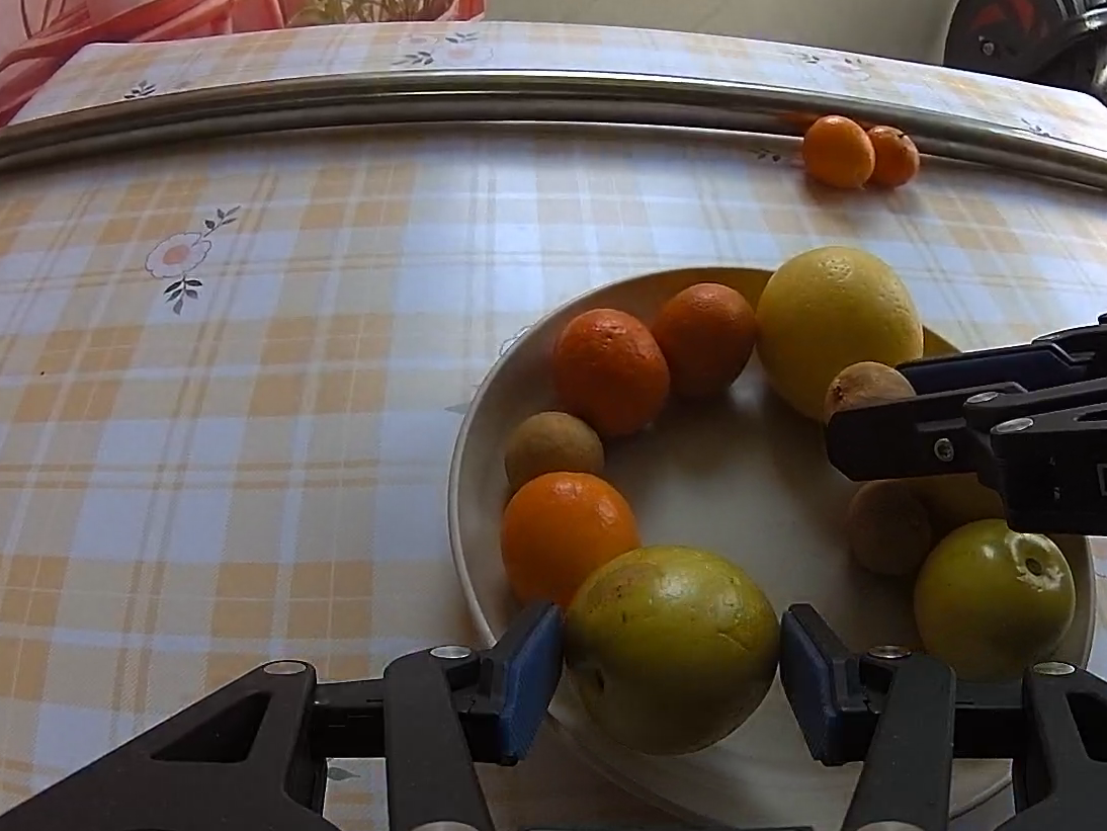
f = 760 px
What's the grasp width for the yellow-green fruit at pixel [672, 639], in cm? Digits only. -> 4
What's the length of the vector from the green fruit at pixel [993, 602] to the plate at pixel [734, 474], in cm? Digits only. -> 9
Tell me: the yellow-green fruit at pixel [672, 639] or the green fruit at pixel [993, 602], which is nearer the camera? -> yellow-green fruit
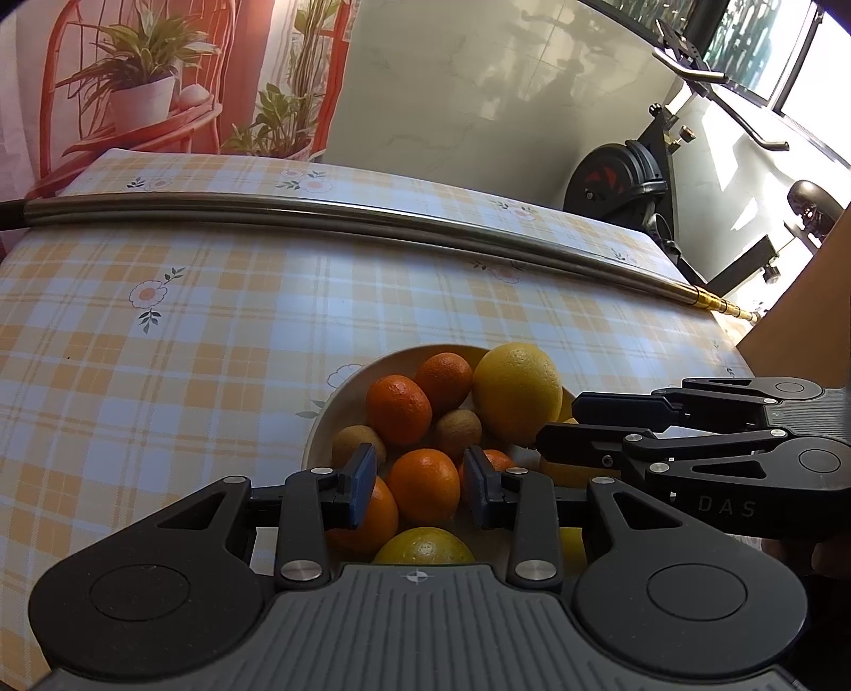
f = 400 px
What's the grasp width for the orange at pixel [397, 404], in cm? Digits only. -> 4
